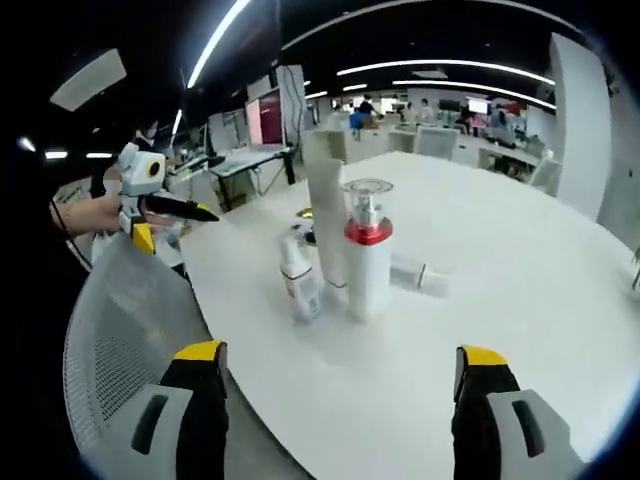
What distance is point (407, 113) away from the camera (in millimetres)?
4600

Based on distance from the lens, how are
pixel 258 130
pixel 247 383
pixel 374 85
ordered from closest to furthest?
1. pixel 247 383
2. pixel 258 130
3. pixel 374 85

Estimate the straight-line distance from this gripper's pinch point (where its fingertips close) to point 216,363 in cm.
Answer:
8.3

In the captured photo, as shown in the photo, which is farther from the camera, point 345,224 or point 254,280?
point 254,280

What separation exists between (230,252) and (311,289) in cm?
27.1

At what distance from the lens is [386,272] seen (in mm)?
212

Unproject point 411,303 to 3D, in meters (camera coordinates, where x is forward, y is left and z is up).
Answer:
(0.267, -0.106, -0.073)

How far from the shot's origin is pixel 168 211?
0.265 metres

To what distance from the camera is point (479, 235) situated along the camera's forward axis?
1.223 ft

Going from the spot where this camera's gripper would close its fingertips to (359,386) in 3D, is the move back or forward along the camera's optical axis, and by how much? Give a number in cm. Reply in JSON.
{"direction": "forward", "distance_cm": 5.8}

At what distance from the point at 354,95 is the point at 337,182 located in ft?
19.796

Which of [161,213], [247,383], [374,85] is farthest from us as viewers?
[374,85]

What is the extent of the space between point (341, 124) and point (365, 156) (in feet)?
2.584

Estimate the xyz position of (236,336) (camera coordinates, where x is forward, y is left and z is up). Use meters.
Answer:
(0.246, 0.130, -0.116)

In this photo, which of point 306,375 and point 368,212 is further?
point 306,375

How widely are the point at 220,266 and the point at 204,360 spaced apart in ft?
1.136

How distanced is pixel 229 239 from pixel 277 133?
44.9 cm

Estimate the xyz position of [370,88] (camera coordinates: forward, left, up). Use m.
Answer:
(4.378, -0.994, 4.333)

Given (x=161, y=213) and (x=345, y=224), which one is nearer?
(x=345, y=224)

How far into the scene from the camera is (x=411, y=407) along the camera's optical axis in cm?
15.7

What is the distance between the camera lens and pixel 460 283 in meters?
0.280

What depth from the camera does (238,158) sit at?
733 mm

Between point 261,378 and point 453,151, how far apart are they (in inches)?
83.76

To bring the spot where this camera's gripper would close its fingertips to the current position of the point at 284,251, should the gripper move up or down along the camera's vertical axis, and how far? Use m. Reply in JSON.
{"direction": "up", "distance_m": 0.054}

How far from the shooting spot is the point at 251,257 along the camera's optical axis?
0.393m

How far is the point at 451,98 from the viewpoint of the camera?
3760 millimetres

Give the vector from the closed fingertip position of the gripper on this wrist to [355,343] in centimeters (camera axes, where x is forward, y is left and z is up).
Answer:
(10.2, -1.5, -5.4)
